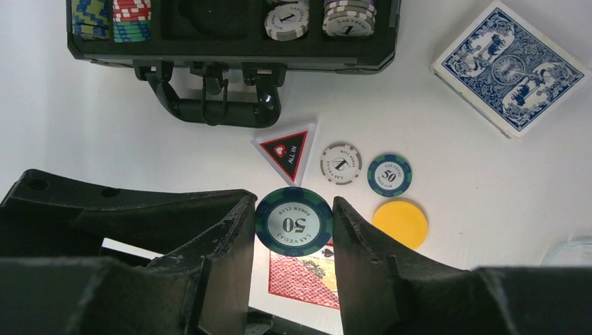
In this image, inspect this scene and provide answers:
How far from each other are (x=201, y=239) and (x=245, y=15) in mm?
232

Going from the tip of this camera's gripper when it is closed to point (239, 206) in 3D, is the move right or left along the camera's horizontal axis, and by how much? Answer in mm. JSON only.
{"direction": "left", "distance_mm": 23}

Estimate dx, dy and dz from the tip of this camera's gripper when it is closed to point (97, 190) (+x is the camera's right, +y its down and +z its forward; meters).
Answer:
(-0.110, -0.004, 0.015)

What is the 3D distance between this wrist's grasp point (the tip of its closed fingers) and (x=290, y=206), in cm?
0.6

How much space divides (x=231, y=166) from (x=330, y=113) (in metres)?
0.122

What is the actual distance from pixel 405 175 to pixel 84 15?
340mm

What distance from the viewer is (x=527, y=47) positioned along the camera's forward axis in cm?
22.2

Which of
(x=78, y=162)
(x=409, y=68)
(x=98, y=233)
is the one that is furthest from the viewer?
(x=78, y=162)

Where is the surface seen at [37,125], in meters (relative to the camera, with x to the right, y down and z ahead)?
(-0.363, -0.059, 0.414)

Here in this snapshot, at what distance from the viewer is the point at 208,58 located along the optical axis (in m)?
0.263

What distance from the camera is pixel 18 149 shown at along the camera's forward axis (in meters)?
0.431

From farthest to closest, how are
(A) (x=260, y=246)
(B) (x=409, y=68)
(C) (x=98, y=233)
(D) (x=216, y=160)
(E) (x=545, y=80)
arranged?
(D) (x=216, y=160) > (B) (x=409, y=68) > (E) (x=545, y=80) > (C) (x=98, y=233) > (A) (x=260, y=246)

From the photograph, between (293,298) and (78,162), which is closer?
(293,298)

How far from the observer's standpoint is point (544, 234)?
247 millimetres

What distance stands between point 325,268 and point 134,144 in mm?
352

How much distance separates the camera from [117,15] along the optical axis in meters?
0.273

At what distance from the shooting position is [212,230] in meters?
0.096

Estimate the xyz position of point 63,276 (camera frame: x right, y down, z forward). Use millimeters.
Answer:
(-25, 12, 32)

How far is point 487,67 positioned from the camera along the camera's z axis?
0.231m

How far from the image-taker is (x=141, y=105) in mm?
356

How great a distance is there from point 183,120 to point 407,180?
239mm

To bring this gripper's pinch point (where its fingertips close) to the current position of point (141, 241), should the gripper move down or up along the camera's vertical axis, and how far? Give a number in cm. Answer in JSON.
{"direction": "down", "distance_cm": 2.8}

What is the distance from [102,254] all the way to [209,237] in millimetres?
125

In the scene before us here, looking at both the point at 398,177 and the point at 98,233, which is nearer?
the point at 98,233

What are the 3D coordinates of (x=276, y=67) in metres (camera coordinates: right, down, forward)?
(-0.019, -0.083, 0.250)

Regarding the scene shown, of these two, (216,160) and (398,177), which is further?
(216,160)

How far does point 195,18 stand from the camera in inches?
11.18
